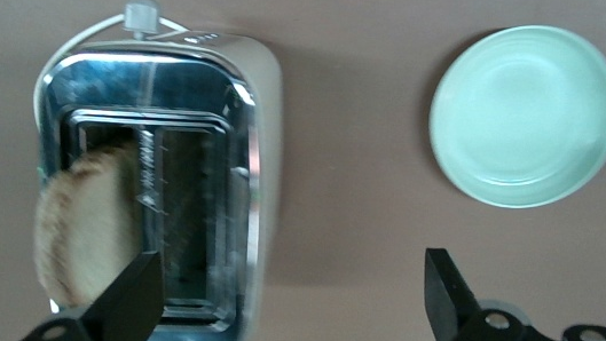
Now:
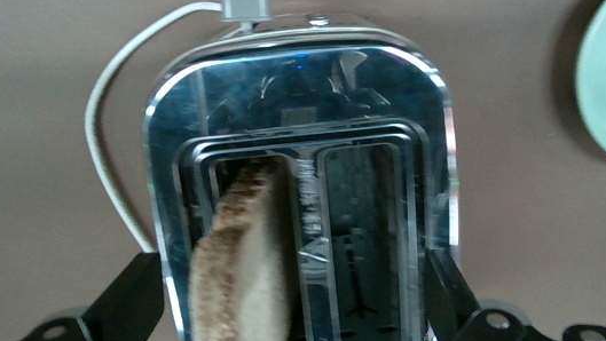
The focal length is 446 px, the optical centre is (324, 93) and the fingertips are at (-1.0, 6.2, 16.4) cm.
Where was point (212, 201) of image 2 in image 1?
[78, 151]
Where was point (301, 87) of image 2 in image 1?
[148, 82]
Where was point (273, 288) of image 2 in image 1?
[119, 226]
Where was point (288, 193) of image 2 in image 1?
[134, 155]
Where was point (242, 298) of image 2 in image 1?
[78, 218]
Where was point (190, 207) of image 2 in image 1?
[66, 154]
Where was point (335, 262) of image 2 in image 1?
[165, 213]
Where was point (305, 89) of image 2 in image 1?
[150, 84]
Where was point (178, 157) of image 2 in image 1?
[60, 116]
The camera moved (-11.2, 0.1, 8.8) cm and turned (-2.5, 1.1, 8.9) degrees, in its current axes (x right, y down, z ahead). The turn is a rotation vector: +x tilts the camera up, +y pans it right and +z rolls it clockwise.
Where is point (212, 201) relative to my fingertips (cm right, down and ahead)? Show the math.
Match in image 1: (78, 151)
Lens distortion: small
Corrected for the turn = (78, 151) rotated by (2.5, -1.1, -8.9) degrees = (79, 170)
Disparity in x = 79 - 212 = -133 px
Pixels from centre = 79 - 324 = -245 px
Depth = (focal length * move right - pixels from centre * move ahead) / disparity = (446 * (-11.2) - (-245) * 8.8) / (-133) = (-4995.2 - (-2156)) / (-133) = -2839.2 / (-133) = 21.3 cm
Right of the camera = (x - centre x) * depth / focal length = (212 - 324) * 21.3 / 446 = -5.3 cm
Down from the camera = (y - centre y) * depth / focal length = (201 - 93) * 21.3 / 446 = 5.2 cm
From the fingertips = (right, down, depth) - fingertips = (-5.3, 5.2, 21.3) - (-1.0, 6.2, 16.4) = (-4.3, -1.0, 4.9) cm
Would closing now pinch that exact spot? no
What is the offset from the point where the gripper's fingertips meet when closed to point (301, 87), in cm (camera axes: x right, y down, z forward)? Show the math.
Match in image 1: (148, 82)
Lens distortion: small
Corrected for the turn = (148, 82) rotated by (2.5, -1.1, -8.9) degrees = (137, 91)
Disparity in x = 137 - 301 = -164 px
Pixels from centre = 137 - 324 = -187 px
Depth = (focal length * move right - pixels from centre * move ahead) / disparity = (446 * (-11.2) - (-187) * 8.8) / (-164) = (-4995.2 - (-1645.6)) / (-164) = -3349.6 / (-164) = 20.4 cm
Right of the camera = (x - centre x) * depth / focal length = (301 - 324) * 20.4 / 446 = -1.1 cm
Down from the camera = (y - centre y) * depth / focal length = (87 - 93) * 20.4 / 446 = -0.3 cm
From the fingertips = (right, down, depth) - fingertips = (-1.1, -0.3, 20.4) - (-1.0, 6.2, 16.4) = (-0.1, -6.5, 4.0) cm
Would closing now pinch that exact spot? no
